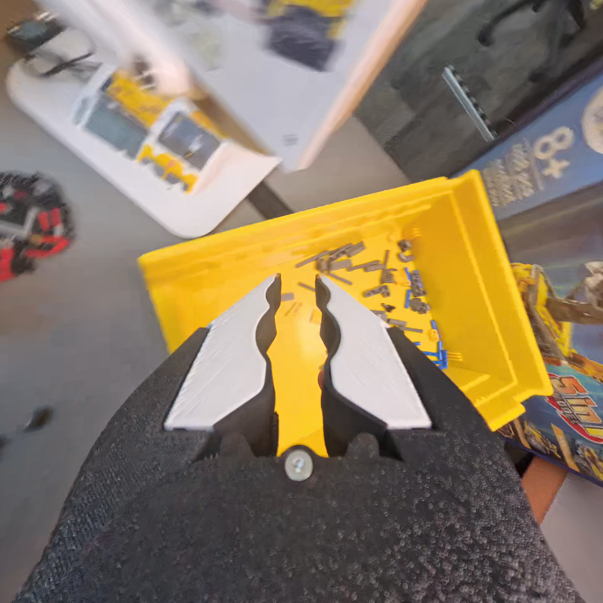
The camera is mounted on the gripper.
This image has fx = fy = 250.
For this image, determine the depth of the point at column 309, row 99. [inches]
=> About 3.7in.
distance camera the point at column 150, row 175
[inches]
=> 10.0in from the camera.
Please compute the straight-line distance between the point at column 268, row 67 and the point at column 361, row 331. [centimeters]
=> Just about 10.3cm.
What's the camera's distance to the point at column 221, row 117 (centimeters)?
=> Its depth is about 12.5cm.
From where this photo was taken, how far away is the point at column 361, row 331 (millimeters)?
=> The camera is 93mm from the point at column 361, row 331.
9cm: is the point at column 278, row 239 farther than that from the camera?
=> Yep.
